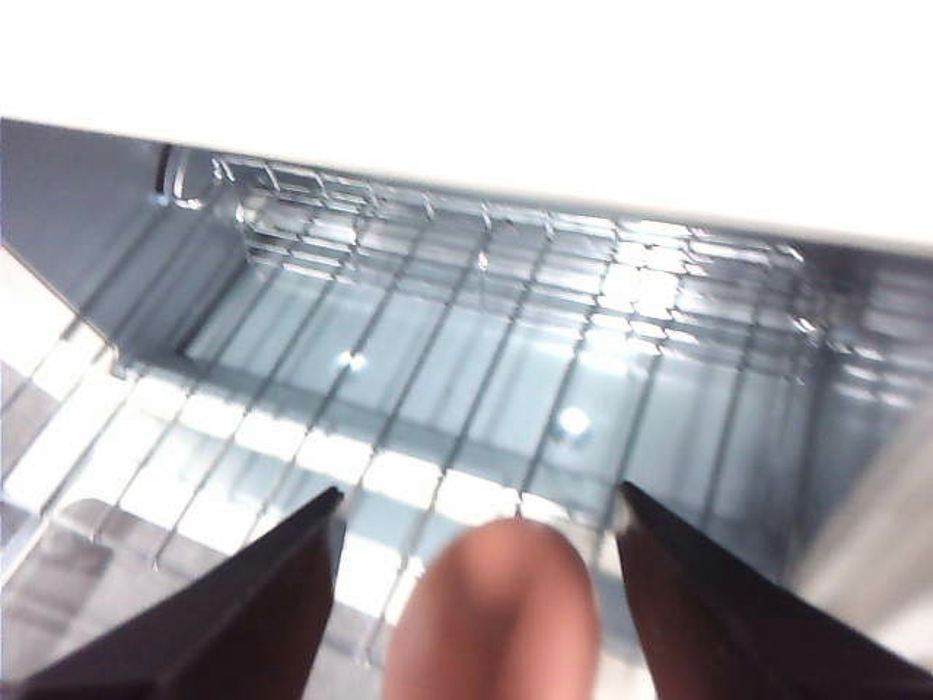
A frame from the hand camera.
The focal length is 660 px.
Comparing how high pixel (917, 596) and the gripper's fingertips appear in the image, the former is lower.
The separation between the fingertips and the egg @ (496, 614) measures 1.9 centimeters.
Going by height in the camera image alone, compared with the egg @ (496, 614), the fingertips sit higher.
